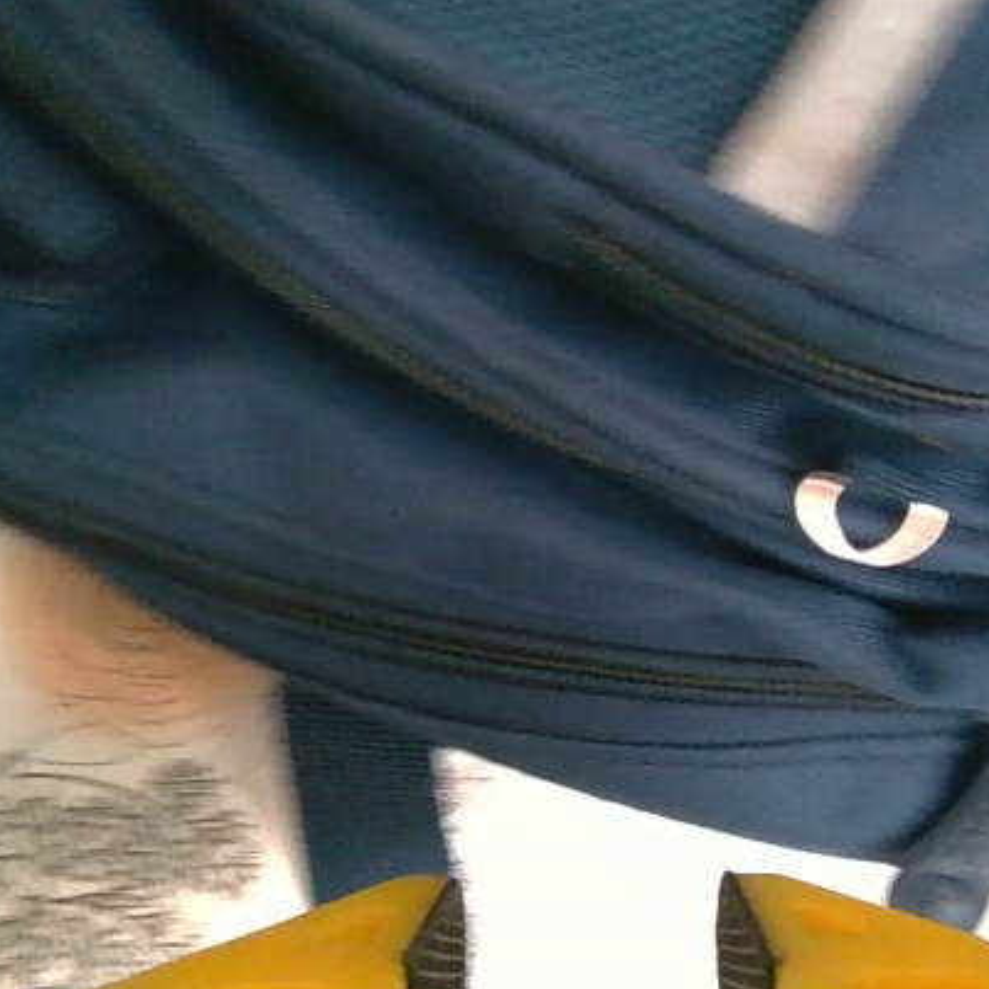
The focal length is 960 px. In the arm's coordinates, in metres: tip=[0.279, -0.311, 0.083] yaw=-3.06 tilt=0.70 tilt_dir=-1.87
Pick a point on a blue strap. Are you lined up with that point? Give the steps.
Blue strap: at (355, 810)
Going straight down, the gripper lands at: (469, 851)
Error right in the picture: about -0.018 m
Error up in the picture: about 0.008 m
Picture right, in the arm's axes = (cos(yaw), sin(yaw)) = (cos(-3.06), sin(-3.06)) = (-0.997, -0.082)
Picture up, in the arm's axes = (-sin(yaw), cos(yaw)) = (0.082, -0.997)
Move = error right * picture right + error up * picture up = -0.018 * (-0.997, -0.082) + 0.008 * (0.082, -0.997) = (0.019, -0.007) m
Target = tip + move = (0.279, -0.311) + (0.019, -0.007) = (0.298, -0.318) m
Length of the move = sqrt(0.019^2 + (-0.007)^2) = 0.02025 m
Lined up (within 0.02 m)? 0.02025 >= 0.02, so no
